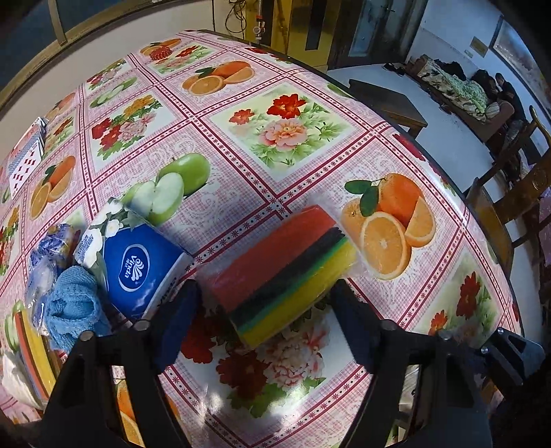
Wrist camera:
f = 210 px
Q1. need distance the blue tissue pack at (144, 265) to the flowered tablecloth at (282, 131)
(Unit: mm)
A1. 149

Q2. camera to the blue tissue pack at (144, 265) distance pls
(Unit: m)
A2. 0.102

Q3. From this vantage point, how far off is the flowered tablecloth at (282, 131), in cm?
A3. 17.1

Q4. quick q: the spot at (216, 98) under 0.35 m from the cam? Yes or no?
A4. Yes.

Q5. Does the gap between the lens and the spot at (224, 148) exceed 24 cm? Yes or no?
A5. No.

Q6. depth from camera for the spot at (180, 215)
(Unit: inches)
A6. 5.6

